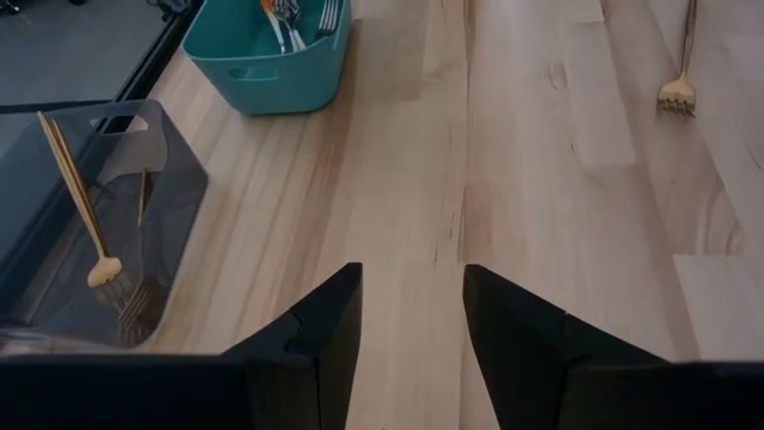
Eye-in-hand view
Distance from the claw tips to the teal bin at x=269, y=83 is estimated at 12.3 in.
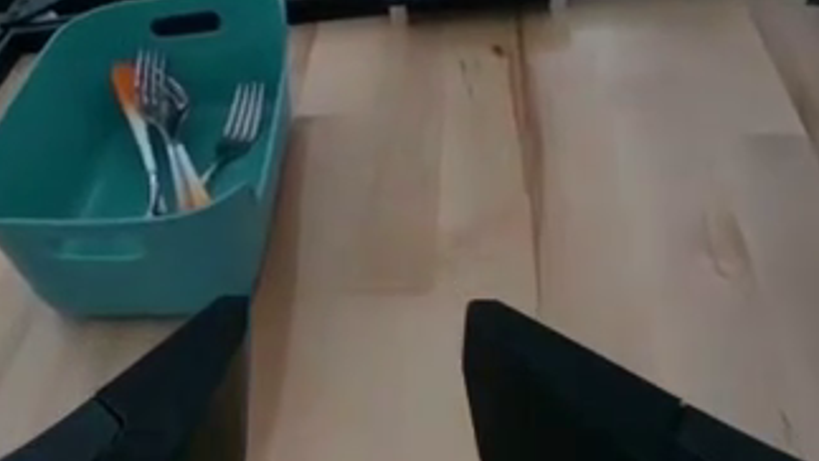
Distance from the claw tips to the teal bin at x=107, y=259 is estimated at 10.9 in.
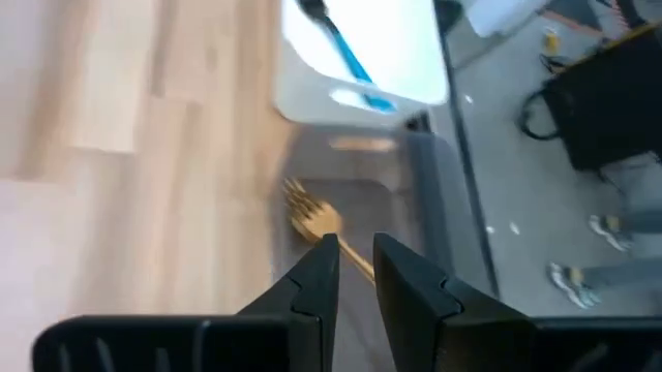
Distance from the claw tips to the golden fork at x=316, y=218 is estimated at 5.4 in.
